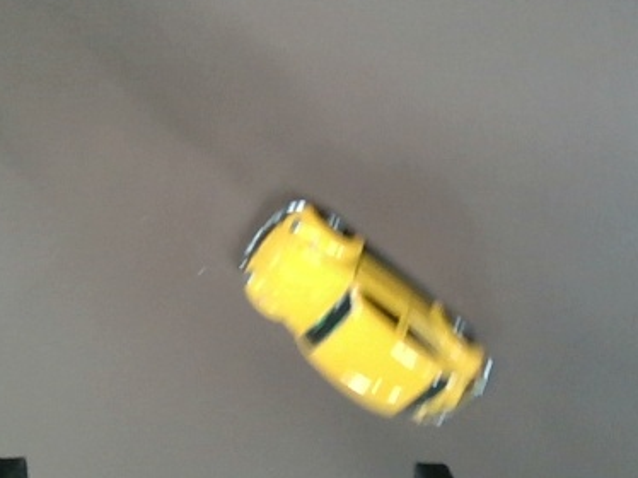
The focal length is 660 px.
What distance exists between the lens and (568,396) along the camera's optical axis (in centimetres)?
29.0

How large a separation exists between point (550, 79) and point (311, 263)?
0.109 m

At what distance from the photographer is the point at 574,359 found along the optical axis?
28.3 cm

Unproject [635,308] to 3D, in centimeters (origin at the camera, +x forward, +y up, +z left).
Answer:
(27.0, -2.7, -12.5)

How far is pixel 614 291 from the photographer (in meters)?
0.269

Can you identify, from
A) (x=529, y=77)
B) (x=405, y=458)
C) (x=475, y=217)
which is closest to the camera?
(x=529, y=77)

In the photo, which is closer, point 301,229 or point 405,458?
point 301,229

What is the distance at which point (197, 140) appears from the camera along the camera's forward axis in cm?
26.8

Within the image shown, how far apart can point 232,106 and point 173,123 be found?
2.7 cm

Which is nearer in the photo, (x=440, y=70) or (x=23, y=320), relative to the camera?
(x=440, y=70)

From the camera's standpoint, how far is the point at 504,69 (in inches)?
9.51

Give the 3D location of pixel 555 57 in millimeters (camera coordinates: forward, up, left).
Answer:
(238, 64, -83)

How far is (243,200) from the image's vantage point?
276 millimetres

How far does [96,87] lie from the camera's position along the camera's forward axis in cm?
26.4

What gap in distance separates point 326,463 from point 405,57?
195 mm

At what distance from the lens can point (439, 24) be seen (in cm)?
23.8

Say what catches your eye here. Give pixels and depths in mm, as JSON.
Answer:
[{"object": "car", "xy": [367, 309], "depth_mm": 253}]

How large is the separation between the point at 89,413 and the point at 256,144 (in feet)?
0.568
